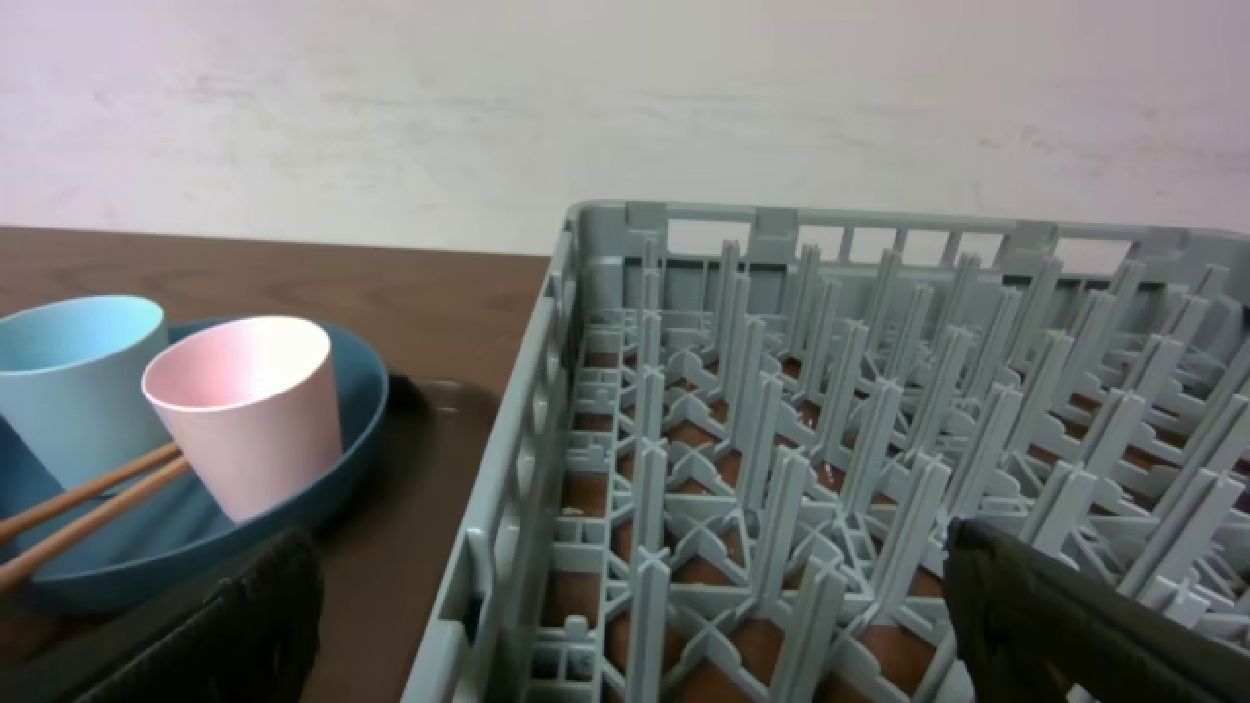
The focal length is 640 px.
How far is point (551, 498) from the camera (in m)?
0.31
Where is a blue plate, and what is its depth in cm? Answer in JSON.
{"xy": [163, 524], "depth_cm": 30.7}
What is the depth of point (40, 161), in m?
0.60
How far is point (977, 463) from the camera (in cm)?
30.2
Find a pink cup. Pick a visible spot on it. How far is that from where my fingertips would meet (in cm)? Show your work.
Where the fingertips would meet: pixel (617, 581), depth ≈ 9.5 cm
Pink cup: pixel (254, 360), depth ≈ 31.0 cm
Forward = object depth − fingertip depth = 31.0 − 9.5 = 21.5 cm
Right of the fingertips ≈ -17.9 cm
Down from the fingertips ≈ -2.9 cm
Total distance = √(forward² + right² + down²) = √(21.5² + (-17.9)² + (-2.9)²) = 28.1 cm
